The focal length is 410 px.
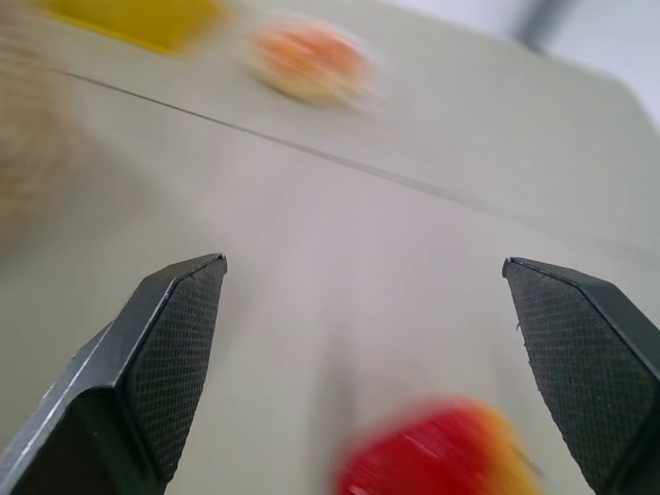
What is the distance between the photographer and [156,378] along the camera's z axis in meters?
0.064

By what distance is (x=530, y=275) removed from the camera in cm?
9.2

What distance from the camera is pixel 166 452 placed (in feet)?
0.220

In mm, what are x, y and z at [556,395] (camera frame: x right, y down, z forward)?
(46, 29, 80)

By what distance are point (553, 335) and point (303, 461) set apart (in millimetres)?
118

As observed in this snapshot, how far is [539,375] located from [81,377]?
8.6cm

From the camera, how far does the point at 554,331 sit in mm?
81

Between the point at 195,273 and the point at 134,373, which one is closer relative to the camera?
the point at 134,373

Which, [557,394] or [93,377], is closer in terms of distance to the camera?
[93,377]

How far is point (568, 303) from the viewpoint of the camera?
77mm

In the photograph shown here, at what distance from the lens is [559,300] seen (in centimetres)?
7.9

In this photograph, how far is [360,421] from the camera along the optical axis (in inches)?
6.97

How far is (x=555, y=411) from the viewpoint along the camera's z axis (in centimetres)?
8.0

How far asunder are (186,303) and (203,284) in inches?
0.41

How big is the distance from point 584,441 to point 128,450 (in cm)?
7.6

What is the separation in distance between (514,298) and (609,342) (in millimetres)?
35

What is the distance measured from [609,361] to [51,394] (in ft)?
0.275

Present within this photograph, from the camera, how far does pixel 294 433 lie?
168 millimetres

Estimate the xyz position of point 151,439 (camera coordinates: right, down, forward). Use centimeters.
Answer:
(-2.7, 3.0, 6.3)

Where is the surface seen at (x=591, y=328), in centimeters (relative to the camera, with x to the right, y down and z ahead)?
(4.6, 1.4, 6.9)
